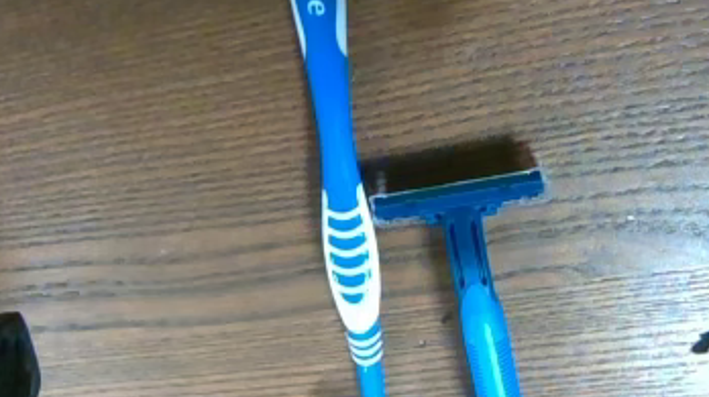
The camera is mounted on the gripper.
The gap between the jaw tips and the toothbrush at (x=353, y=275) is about 6.7 centimeters.
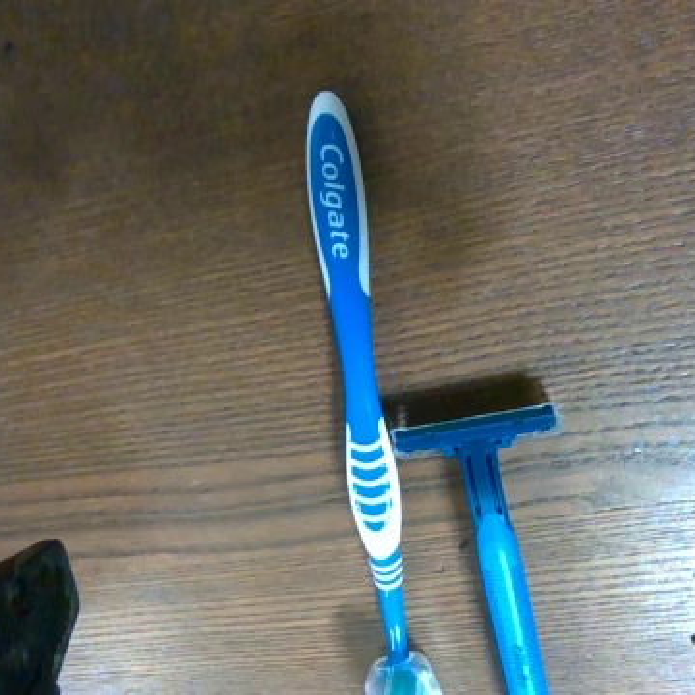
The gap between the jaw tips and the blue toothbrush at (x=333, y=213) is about 8.4 centimeters.
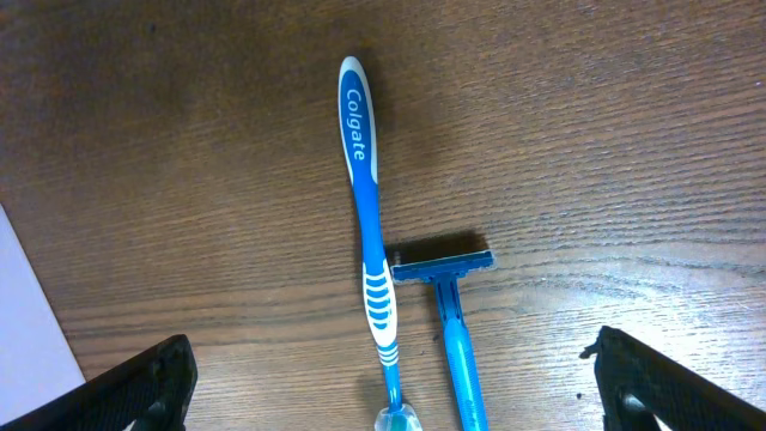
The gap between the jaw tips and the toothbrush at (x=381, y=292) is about 6.5 centimeters.
